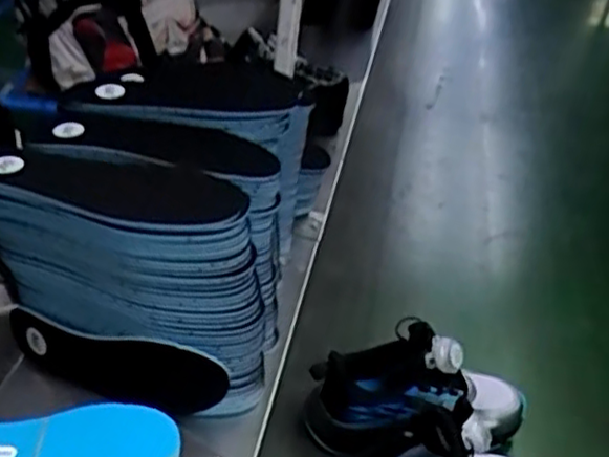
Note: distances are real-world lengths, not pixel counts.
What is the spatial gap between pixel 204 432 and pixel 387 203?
47.1cm

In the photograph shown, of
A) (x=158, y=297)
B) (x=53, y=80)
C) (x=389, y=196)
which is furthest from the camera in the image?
(x=53, y=80)

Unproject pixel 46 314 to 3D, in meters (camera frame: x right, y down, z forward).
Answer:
(-0.225, 0.076, 0.632)

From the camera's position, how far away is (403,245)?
3.157 ft

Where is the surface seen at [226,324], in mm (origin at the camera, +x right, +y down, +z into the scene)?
(-63, 78, 599)

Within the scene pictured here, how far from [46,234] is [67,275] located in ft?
0.14

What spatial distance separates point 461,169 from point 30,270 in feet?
2.26

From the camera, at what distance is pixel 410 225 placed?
3.277 ft

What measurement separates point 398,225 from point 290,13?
327 millimetres

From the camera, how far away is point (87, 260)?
22.84 inches

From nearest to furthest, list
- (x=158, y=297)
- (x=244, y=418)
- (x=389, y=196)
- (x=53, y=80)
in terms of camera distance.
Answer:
(x=158, y=297) → (x=244, y=418) → (x=389, y=196) → (x=53, y=80)

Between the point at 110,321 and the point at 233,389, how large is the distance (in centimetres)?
11.9

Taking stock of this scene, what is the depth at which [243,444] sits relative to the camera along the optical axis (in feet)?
2.07

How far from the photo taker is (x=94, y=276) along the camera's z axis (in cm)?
59.0

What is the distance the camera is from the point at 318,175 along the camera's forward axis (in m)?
0.89

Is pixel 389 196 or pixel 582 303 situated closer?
pixel 582 303

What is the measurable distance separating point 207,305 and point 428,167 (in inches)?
24.65

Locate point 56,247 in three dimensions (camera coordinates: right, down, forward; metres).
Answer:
(-0.200, 0.016, 0.584)

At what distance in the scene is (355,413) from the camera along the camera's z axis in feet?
2.07

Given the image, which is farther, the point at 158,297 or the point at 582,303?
the point at 582,303

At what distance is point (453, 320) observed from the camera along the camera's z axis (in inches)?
36.79

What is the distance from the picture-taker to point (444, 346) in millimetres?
620

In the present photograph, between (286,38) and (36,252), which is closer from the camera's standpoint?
(36,252)
